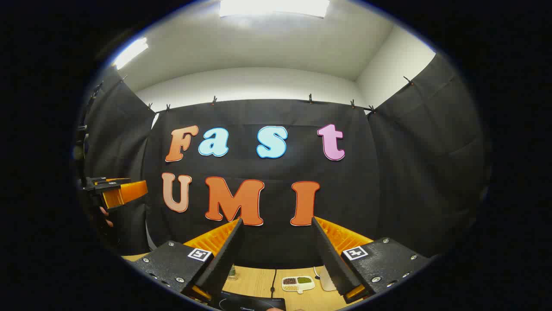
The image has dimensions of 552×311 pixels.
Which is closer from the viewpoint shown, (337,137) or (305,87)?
(337,137)

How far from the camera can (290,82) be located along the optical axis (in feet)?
5.695

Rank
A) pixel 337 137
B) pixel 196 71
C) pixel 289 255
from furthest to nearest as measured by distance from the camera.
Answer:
1. pixel 196 71
2. pixel 337 137
3. pixel 289 255

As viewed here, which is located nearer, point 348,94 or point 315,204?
point 315,204

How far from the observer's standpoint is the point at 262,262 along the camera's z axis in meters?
0.534

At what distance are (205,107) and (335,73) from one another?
2.235 meters

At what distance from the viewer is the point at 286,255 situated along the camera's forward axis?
0.547 meters

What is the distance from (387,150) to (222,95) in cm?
191.2

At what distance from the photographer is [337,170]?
0.675m

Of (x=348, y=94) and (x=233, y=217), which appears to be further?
(x=348, y=94)

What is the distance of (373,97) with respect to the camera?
151.1cm

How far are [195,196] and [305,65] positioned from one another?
2.451 metres

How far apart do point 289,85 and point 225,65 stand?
1.178m

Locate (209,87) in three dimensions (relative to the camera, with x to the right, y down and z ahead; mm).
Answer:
(-973, -1164, 1578)

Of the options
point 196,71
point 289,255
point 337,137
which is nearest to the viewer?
point 289,255

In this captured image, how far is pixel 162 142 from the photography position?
28.29 inches

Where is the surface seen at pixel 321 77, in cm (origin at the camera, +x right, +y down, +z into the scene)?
(74.6, -153.6, 184.0)

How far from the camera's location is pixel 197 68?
5.120 feet

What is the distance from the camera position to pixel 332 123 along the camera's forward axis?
786 mm

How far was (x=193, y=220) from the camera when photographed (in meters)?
0.571

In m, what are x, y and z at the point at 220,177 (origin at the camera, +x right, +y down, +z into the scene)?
(-0.286, 0.106, 0.648)

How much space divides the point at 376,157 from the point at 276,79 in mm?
1778

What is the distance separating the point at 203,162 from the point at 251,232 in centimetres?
48.3
